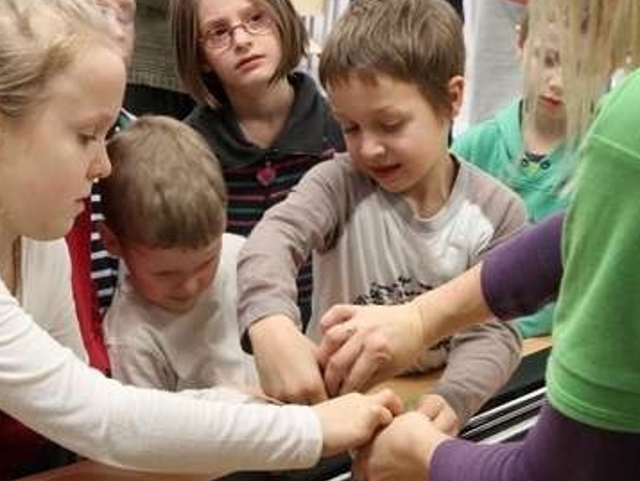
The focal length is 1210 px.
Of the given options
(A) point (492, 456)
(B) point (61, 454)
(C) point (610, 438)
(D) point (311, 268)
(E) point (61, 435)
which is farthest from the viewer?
(D) point (311, 268)

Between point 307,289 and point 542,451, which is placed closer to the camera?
point 542,451

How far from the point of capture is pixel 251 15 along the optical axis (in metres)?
2.18

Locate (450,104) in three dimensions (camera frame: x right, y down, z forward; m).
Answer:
(0.19, -0.19, 1.75)

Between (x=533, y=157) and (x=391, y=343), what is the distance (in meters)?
0.89

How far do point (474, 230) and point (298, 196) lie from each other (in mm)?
260

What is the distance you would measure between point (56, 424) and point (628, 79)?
0.71 m

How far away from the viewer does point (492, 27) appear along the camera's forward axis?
3.50m

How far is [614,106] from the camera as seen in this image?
71 centimetres

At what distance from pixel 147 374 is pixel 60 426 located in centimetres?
48

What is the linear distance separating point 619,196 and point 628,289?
6 centimetres

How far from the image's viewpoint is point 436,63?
169 cm

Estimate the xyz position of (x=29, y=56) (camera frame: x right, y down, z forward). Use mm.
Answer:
(-301, -190, 1243)

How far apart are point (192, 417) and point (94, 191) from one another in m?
0.58

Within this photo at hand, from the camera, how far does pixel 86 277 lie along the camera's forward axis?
1681mm

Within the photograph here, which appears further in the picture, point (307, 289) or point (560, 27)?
point (307, 289)

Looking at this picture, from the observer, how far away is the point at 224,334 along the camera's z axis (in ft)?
5.75

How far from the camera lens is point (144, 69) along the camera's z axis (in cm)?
288

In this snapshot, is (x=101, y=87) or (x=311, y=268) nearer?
(x=101, y=87)

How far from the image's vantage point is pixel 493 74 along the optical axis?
357 cm

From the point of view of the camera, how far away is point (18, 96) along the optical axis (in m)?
1.24

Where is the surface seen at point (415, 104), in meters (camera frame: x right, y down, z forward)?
(0.13, -0.19, 1.68)

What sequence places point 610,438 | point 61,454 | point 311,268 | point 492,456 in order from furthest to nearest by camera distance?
1. point 311,268
2. point 61,454
3. point 492,456
4. point 610,438
